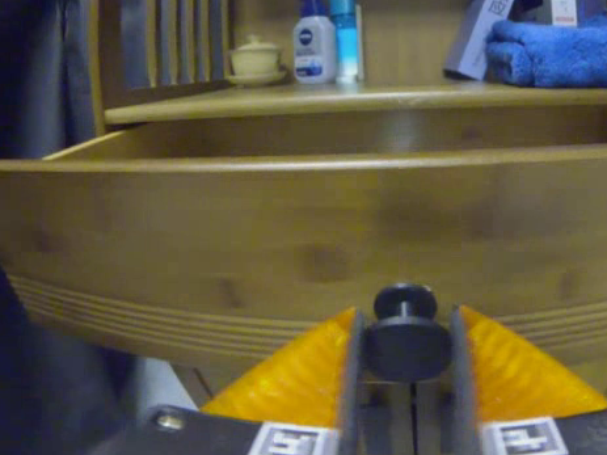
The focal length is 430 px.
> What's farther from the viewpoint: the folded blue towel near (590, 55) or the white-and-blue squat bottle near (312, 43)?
The white-and-blue squat bottle.
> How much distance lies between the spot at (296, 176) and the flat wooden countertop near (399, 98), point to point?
17.9 centimeters.
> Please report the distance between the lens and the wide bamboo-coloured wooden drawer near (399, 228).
14.7 centimeters.
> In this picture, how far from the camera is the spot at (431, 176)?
13.8 centimeters.
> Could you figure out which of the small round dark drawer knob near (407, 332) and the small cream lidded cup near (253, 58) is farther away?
The small cream lidded cup.
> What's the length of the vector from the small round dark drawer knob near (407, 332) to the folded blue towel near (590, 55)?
28.4 centimeters.
